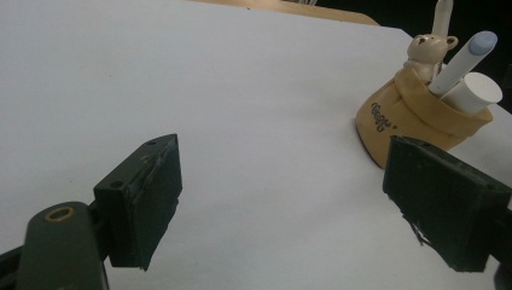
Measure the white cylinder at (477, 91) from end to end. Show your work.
Actual span ~ 3.0 cm
Opposite edges: (459, 109), (490, 80)
Span in pixels = sqrt((490 - 459)**2 + (109 - 80)**2) = 42 px
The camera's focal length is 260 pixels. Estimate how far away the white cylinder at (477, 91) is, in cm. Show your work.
Depth = focal length * actual span / span in pixels = 260 * 3.0 / 42 = 18.6 cm
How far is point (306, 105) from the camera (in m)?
0.269
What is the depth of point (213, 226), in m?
0.155
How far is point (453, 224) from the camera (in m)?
0.070
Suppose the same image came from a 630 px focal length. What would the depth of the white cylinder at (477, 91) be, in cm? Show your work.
Depth = focal length * actual span / span in pixels = 630 * 3.0 / 42 = 45.0 cm
